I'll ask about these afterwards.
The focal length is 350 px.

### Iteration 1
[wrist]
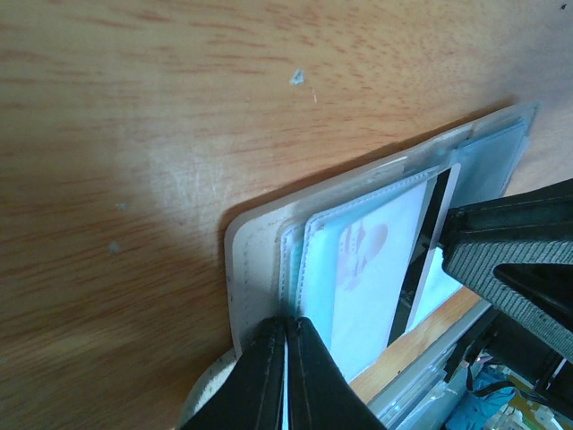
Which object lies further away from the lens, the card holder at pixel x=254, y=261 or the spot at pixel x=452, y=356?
the spot at pixel x=452, y=356
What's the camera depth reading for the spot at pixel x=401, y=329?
15.1 centimetres
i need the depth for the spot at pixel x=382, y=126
9.1 centimetres

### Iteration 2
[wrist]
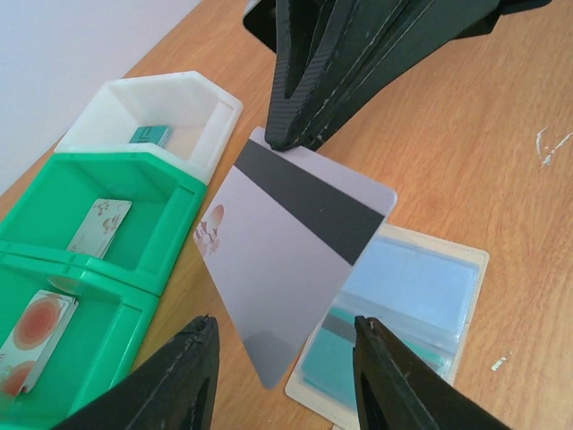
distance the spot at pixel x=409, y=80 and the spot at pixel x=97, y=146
34.9 centimetres
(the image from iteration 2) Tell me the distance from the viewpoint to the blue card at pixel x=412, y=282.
26.9 centimetres
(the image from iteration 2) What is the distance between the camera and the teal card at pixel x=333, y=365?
25.7 centimetres

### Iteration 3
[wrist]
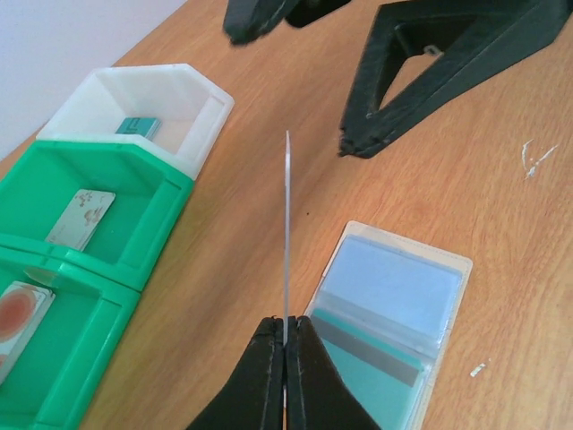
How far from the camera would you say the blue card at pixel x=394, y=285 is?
27.1 centimetres

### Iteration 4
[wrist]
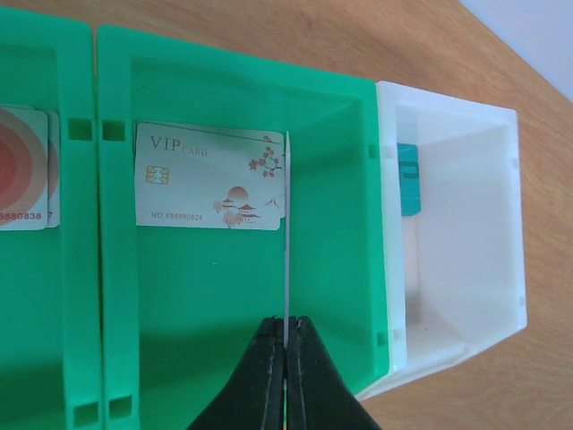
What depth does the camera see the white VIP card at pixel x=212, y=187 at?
20.0 centimetres
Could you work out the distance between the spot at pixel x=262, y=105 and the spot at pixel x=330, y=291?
10.3 centimetres
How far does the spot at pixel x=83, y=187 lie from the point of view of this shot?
11.0 centimetres
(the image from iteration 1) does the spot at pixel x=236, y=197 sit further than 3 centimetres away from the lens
yes
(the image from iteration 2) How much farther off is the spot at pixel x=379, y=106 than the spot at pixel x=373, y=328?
30.5 centimetres

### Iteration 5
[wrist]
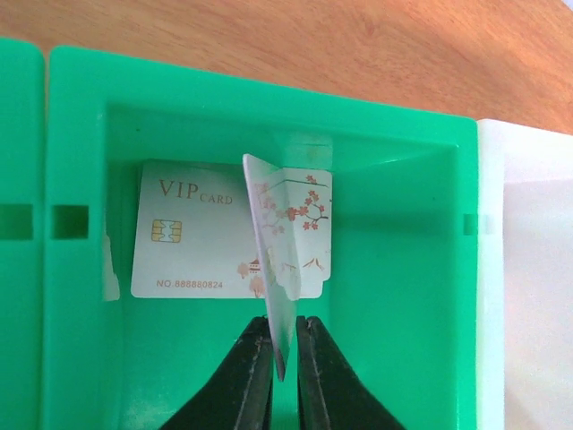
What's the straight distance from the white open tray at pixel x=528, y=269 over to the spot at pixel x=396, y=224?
12.6 centimetres

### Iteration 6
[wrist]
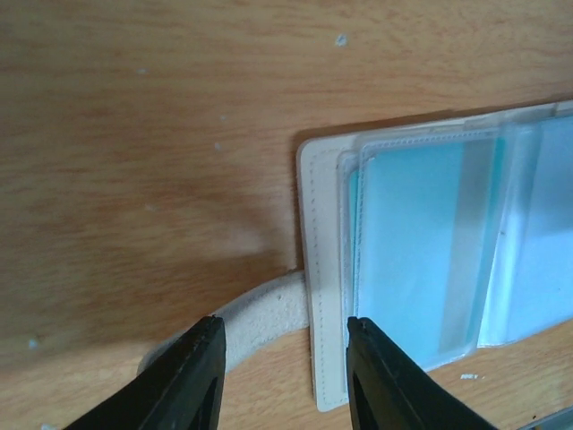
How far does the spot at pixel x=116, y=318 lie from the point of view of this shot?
9.7 centimetres
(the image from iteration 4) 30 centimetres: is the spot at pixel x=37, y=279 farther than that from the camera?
no
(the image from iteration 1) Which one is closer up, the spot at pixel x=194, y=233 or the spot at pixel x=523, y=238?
the spot at pixel x=194, y=233
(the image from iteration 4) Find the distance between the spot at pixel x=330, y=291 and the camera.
18.9 centimetres
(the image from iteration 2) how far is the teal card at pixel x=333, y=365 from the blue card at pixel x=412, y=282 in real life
8.7 centimetres
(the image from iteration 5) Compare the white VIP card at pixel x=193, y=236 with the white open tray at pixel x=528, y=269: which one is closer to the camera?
the white VIP card
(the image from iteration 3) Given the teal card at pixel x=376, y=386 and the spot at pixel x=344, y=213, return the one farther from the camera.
the spot at pixel x=344, y=213
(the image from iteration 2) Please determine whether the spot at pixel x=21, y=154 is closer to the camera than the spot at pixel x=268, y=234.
no
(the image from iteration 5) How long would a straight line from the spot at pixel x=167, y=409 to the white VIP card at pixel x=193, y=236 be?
7.4 centimetres
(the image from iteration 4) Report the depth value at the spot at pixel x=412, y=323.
27.6 centimetres
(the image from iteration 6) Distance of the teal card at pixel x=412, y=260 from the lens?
12.1 centimetres
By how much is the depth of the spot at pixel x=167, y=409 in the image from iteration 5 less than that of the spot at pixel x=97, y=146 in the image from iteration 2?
22.0 centimetres
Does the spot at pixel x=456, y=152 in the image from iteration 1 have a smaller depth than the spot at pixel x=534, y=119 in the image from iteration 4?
yes
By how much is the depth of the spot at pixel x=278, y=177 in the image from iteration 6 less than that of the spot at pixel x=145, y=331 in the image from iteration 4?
8.4 centimetres
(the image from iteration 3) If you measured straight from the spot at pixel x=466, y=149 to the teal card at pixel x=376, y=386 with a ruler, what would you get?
23.2 centimetres
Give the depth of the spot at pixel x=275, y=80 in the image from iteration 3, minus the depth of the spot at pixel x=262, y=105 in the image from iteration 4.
29.1 centimetres
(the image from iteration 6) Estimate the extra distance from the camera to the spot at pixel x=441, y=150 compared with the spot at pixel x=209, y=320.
2.1 centimetres
